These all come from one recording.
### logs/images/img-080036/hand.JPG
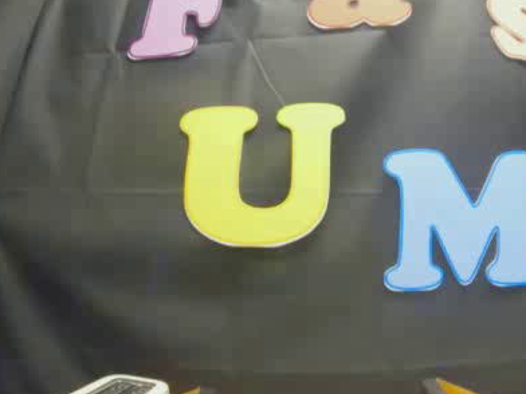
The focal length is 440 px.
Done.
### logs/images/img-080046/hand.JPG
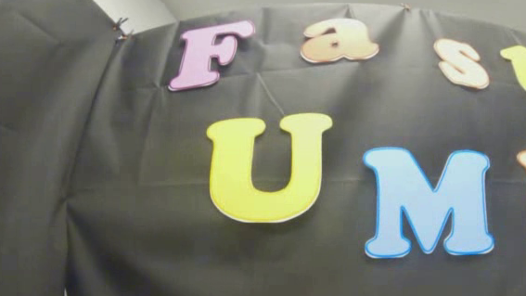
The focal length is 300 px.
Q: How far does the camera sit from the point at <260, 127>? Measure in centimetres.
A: 85.4 centimetres
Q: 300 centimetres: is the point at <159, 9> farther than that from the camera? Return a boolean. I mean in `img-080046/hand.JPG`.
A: false
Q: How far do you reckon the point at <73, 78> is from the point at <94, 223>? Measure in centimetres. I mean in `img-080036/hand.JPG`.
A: 45.4 centimetres
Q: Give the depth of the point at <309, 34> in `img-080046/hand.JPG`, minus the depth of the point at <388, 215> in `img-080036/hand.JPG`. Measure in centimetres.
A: 17.5 centimetres
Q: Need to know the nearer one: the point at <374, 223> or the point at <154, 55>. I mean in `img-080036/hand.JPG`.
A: the point at <374, 223>
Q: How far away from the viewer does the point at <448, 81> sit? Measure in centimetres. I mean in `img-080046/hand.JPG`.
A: 83.2 centimetres
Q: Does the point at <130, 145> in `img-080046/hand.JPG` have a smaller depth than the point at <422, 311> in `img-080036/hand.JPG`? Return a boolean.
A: false
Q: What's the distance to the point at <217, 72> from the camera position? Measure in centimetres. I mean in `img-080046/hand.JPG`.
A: 100.5 centimetres
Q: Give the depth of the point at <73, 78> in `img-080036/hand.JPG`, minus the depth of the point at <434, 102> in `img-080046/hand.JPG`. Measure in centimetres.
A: 22.6 centimetres
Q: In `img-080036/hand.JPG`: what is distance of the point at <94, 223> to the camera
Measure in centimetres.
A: 92.5 centimetres
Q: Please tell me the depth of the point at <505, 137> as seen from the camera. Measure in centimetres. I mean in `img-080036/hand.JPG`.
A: 83.7 centimetres
